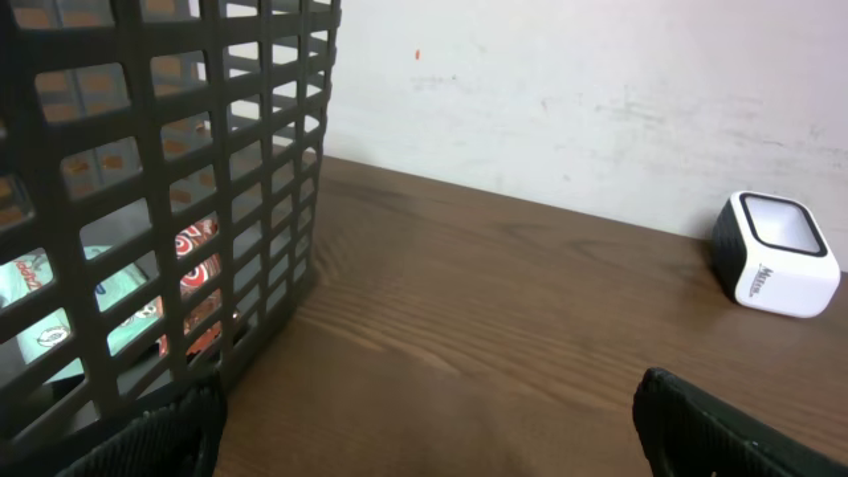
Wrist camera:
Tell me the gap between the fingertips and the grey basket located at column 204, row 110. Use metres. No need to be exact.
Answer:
0.14 m.
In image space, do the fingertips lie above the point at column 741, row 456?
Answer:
Yes.
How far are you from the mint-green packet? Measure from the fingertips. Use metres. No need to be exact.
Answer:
0.32 m.
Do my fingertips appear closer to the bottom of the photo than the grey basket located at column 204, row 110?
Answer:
Yes.
